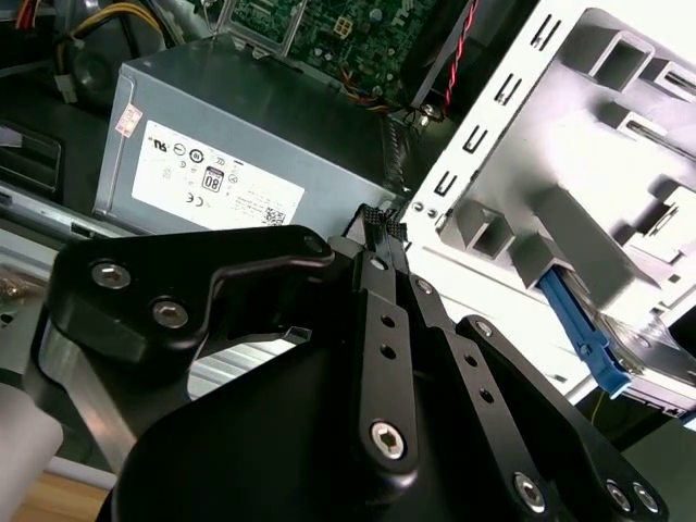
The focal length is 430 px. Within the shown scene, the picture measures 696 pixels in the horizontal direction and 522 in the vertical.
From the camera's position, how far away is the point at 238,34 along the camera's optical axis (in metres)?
0.284

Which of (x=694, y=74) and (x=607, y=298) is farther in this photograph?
(x=694, y=74)

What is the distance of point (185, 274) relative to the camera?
8.2 cm

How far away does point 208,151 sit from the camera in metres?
0.200

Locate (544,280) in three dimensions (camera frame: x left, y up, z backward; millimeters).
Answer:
(-168, -18, -364)

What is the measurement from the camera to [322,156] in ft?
0.660

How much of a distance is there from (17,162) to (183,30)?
0.162 metres

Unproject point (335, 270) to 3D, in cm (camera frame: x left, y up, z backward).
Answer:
(0.3, -0.3, -12.1)

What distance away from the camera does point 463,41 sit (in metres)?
0.158

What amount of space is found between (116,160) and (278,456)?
189 mm

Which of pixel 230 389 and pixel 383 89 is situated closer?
pixel 230 389

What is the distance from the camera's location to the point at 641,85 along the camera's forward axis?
31.4 centimetres

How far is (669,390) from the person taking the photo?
276 millimetres

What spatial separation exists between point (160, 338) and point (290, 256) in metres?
0.047

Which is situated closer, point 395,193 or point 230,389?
point 230,389

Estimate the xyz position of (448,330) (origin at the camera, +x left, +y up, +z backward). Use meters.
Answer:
(-0.026, -0.018, -0.110)

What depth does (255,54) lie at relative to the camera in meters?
0.283

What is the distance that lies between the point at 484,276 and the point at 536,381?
0.327 meters

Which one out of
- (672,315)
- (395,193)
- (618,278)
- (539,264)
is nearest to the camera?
(395,193)

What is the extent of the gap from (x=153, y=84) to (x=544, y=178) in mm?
303

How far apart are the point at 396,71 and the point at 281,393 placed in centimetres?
28.6

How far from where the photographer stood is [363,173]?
208mm

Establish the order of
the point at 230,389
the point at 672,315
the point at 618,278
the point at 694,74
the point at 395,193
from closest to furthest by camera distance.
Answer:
the point at 230,389 < the point at 395,193 < the point at 618,278 < the point at 694,74 < the point at 672,315
